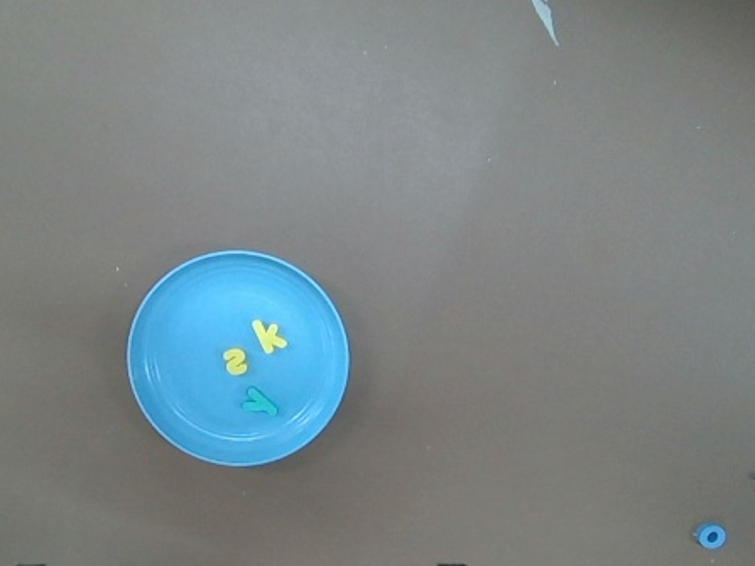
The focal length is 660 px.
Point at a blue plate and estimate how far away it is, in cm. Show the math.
Position in the image: (237, 348)
Opposite edges: (129, 359), (348, 359)
Size in pixels = 348 - 129 = 219 px
Real size ~ 19.7 cm
Depth = focal length * real size / size in pixels = 660 * 19.7 / 219 = 59.4 cm
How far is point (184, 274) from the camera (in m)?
0.58
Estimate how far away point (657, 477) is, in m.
0.63
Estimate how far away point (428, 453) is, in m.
0.63
